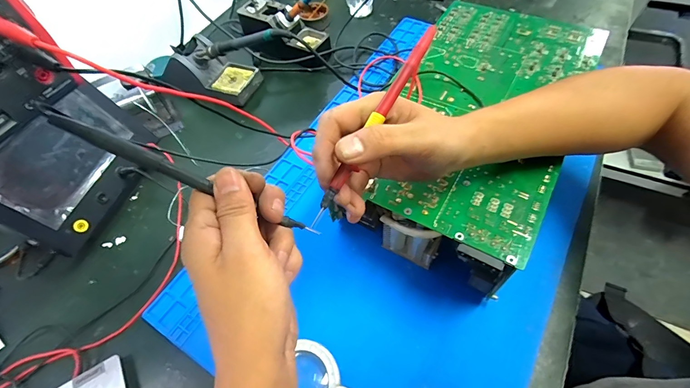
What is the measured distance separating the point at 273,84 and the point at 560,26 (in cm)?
47.7

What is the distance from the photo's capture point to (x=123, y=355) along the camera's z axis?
0.379 m

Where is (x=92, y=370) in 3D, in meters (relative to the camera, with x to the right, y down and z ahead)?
(-0.276, 0.193, 0.368)

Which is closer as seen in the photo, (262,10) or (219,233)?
(219,233)

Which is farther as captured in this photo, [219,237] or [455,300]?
[455,300]

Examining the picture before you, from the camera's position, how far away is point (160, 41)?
69.9 centimetres

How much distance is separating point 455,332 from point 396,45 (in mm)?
523

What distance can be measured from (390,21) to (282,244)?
2.127ft

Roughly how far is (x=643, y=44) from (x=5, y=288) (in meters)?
2.660

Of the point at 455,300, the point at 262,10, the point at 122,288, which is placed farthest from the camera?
the point at 262,10

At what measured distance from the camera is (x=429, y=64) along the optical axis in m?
0.442

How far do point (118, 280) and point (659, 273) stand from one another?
1584 millimetres

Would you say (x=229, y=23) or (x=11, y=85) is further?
(x=229, y=23)

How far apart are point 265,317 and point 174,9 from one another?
73.7 cm

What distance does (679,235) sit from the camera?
1.221m

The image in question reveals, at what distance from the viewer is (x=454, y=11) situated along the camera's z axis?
506 millimetres

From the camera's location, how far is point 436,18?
2.385 feet

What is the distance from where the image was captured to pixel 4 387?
0.371 meters

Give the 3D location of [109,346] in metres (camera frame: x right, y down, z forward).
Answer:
(-0.271, 0.176, 0.387)

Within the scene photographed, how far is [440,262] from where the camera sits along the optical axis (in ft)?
1.308

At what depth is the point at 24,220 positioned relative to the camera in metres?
0.391

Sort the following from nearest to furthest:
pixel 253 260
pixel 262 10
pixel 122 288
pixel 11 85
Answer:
pixel 253 260, pixel 11 85, pixel 122 288, pixel 262 10

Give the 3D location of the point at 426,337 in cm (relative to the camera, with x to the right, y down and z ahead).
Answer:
(9.0, 16.0, 37.6)
